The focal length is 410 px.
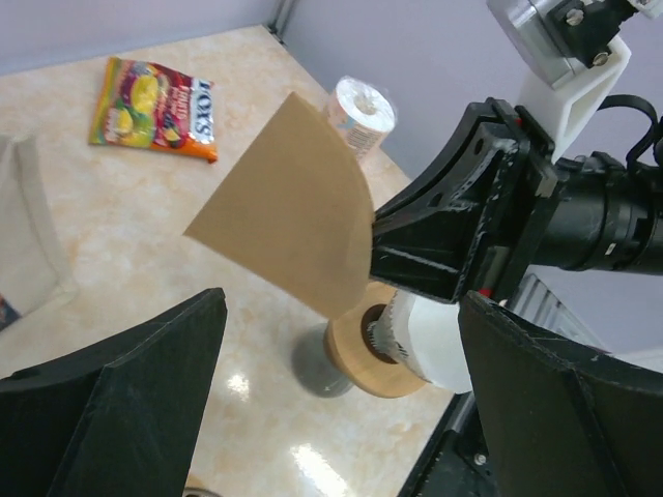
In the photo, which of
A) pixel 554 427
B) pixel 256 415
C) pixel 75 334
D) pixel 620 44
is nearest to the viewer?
pixel 554 427

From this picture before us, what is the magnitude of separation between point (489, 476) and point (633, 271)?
16.80 inches

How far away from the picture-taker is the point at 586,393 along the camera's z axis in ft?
0.231

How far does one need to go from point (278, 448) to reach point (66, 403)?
1.377ft

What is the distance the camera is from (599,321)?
77.2 cm

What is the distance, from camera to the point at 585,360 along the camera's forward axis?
0.083 m

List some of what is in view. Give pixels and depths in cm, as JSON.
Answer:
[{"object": "snack packet", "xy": [155, 104], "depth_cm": 52.3}]

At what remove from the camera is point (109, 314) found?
425 millimetres

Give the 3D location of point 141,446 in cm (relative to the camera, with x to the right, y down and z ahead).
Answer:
(-4.3, 4.4, 8.9)

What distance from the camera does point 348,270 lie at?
0.226 metres

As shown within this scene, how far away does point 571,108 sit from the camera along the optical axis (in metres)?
0.168

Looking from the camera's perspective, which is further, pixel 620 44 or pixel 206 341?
pixel 620 44

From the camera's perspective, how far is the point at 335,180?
0.187m

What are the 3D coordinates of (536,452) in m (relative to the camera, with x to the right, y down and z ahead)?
(0.044, 0.045, 0.089)

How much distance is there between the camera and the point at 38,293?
37.1cm

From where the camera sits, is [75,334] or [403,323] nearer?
[403,323]

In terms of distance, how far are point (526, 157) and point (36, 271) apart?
381 mm

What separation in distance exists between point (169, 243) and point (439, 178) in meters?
0.380
